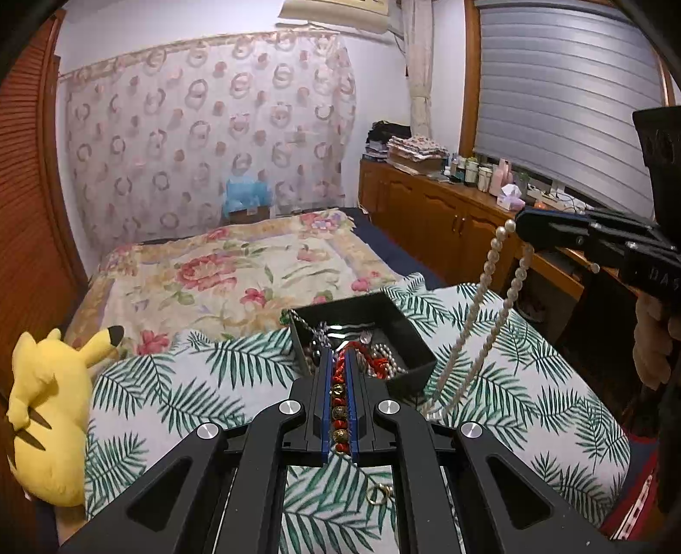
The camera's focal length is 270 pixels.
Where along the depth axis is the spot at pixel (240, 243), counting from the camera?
about 118.3 cm
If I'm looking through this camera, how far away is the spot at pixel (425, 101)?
about 168.6 cm
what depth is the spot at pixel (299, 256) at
about 110.0 cm
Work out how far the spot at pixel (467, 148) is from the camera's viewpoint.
about 162.3 cm
